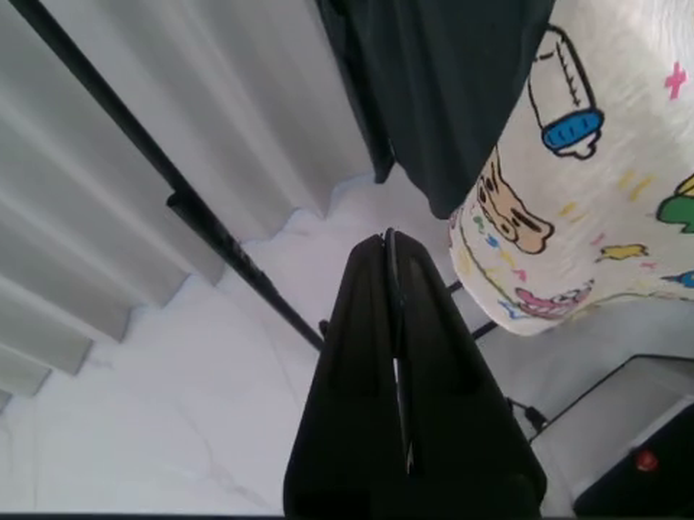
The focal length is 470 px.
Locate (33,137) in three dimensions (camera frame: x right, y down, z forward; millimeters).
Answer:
(-715, -280, 1060)

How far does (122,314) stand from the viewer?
1504mm

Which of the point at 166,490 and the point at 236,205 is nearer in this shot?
the point at 166,490

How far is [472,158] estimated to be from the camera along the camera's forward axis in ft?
2.459

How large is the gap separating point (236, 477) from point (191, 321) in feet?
1.686

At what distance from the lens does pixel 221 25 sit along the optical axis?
3.434 feet

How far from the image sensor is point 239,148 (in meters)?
1.321

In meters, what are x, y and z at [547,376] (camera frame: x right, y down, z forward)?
(0.450, 0.261, 1.048)

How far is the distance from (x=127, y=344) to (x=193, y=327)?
0.233m

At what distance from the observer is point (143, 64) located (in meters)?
1.055

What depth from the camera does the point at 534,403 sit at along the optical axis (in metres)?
1.021

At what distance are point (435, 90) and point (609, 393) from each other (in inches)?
22.00

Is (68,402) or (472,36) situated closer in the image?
(472,36)

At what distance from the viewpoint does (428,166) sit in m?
0.820

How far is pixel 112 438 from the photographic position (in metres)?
1.300

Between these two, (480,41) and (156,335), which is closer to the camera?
(480,41)

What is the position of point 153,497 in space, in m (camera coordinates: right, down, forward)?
(-0.485, 0.600, 1.166)

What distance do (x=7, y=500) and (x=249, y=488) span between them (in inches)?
29.55

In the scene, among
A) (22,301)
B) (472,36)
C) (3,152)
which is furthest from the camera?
(22,301)

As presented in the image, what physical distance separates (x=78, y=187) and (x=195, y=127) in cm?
33.2

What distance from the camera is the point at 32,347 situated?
1362 mm

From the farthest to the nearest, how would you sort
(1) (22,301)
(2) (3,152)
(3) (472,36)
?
(1) (22,301) > (2) (3,152) > (3) (472,36)

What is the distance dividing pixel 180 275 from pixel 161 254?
111mm
